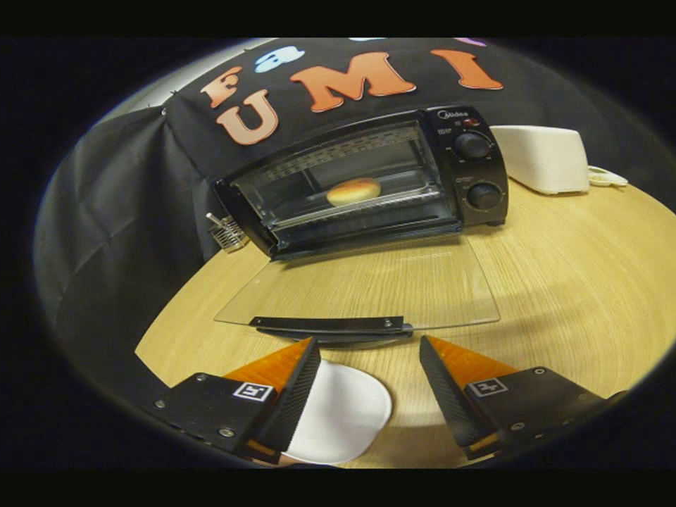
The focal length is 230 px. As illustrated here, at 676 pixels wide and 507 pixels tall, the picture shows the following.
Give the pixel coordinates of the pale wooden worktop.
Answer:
(579, 282)

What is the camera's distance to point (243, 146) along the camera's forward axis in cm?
81.8

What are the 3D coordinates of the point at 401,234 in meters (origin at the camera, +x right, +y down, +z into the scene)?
(0.076, -0.028, 0.273)

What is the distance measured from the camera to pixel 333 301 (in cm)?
25.9

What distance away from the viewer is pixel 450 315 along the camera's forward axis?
0.586 ft

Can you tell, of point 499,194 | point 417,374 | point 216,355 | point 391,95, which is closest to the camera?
point 417,374

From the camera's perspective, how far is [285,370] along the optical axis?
102 millimetres

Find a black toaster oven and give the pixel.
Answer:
(361, 183)

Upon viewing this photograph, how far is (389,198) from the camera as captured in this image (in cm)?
28.1

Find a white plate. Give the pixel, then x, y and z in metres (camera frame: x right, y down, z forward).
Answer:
[340,416], at (-0.003, 0.138, 0.130)

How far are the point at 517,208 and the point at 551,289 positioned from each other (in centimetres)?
19.8

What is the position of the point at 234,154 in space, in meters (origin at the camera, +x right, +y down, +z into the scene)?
(-0.465, -0.495, 0.852)

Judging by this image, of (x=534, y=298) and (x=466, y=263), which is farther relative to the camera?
(x=466, y=263)

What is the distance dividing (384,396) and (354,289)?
0.492 ft

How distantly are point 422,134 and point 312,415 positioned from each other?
31.0cm

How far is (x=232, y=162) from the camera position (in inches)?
34.94

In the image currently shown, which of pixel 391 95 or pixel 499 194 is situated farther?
pixel 391 95

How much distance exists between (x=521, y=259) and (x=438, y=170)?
0.145m

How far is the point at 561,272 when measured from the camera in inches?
6.01

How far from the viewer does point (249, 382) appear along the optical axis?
0.087m
